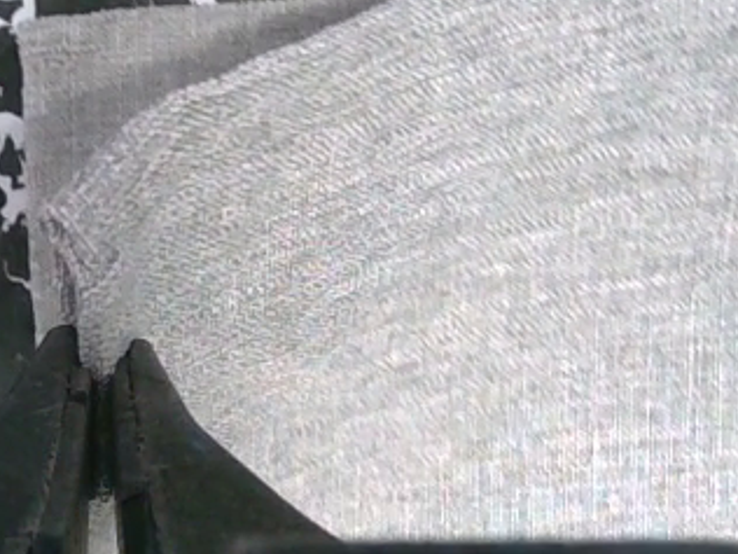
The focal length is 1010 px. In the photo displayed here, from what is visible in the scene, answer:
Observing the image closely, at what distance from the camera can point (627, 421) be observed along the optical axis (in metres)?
0.231

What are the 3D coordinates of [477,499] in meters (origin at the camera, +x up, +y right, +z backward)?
(-0.047, 0.022, -0.229)

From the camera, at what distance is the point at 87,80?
0.608ft

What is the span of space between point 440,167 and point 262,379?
54mm

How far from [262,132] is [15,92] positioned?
49 mm

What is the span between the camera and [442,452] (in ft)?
0.732

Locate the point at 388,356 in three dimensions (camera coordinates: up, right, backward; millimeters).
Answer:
(-16, 3, -213)

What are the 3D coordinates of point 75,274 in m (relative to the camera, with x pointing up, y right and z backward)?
(0.000, -0.056, -0.188)

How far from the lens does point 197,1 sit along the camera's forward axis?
18.8cm

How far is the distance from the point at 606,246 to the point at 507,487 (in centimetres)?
5.5

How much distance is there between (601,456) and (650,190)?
5.8 cm

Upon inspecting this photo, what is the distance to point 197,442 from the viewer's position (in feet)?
0.326

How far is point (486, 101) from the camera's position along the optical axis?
0.198 meters

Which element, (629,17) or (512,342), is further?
(512,342)

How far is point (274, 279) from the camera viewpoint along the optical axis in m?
0.201

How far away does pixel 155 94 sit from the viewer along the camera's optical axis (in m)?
0.189

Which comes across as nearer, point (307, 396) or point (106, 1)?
point (106, 1)

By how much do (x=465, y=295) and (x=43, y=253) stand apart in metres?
0.085

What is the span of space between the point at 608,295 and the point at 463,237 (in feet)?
0.109

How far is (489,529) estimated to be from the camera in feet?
0.760
